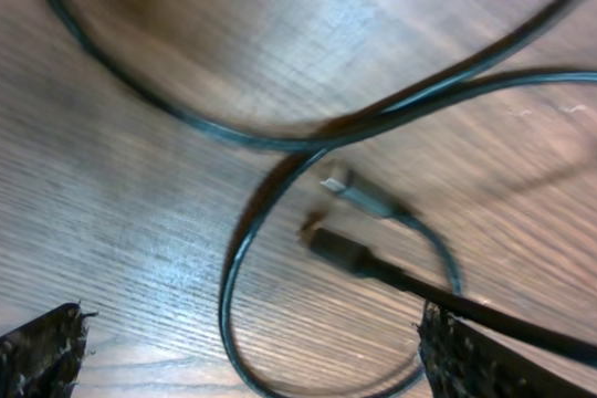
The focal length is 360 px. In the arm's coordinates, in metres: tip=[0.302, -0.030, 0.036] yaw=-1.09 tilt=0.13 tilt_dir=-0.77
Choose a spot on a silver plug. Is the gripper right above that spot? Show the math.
Silver plug: pixel (357, 195)
Where the gripper would land: (241, 244)
Gap right in the picture ~ 0.042 m
Gap up in the picture ~ 0.019 m
Picture right, in the arm's axes = (cos(yaw), sin(yaw)) = (cos(-1.09), sin(-1.09)) = (0.462, -0.887)
Picture up, in the arm's axes = (-sin(yaw), cos(yaw)) = (0.887, 0.462)
Move = gap right * picture right + gap up * picture up = 0.042 * (0.462, -0.887) + 0.019 * (0.887, 0.462) = (0.036, -0.028) m
New position = tip + move = (0.302, -0.030) + (0.036, -0.028) = (0.338, -0.058) m
Length of the move = sqrt(0.036**2 + (-0.028)**2) = 0.046 m
Lined up (within 0.02 m)? 0.046 >= 0.02, so no
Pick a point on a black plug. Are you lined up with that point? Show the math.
Black plug: pixel (337, 248)
Where the gripper would land: (241, 244)
Gap right in the picture ~ 0.036 m
Gap up in the picture ~ -0.002 m
Picture right, in the arm's axes = (cos(yaw), sin(yaw)) = (cos(-1.09), sin(-1.09)) = (0.462, -0.887)
Picture up, in the arm's axes = (-sin(yaw), cos(yaw)) = (0.887, 0.462)
Move = gap right * picture right + gap up * picture up = 0.036 * (0.462, -0.887) + (-0.002) * (0.887, 0.462) = (0.015, -0.033) m
New position = tip + move = (0.302, -0.030) + (0.015, -0.033) = (0.317, -0.063) m
Length of the move = sqrt(0.015**2 + (-0.033)**2) = 0.036 m
Lined up (within 0.02 m)? 0.036 >= 0.02, so no
